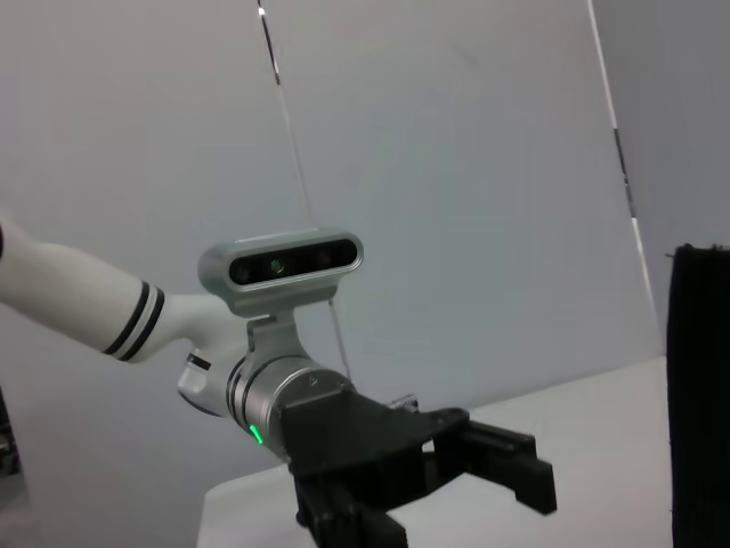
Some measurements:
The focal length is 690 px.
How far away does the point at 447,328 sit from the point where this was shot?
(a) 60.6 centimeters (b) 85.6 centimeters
b
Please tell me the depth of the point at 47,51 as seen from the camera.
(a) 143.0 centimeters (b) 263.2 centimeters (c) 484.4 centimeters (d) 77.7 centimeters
d
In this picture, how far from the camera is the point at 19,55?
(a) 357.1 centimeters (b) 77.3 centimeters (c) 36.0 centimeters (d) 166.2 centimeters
b
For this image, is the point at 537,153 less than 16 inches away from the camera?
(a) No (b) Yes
a
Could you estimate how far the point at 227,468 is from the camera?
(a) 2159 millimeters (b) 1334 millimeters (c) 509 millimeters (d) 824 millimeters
d
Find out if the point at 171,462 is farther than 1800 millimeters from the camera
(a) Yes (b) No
b
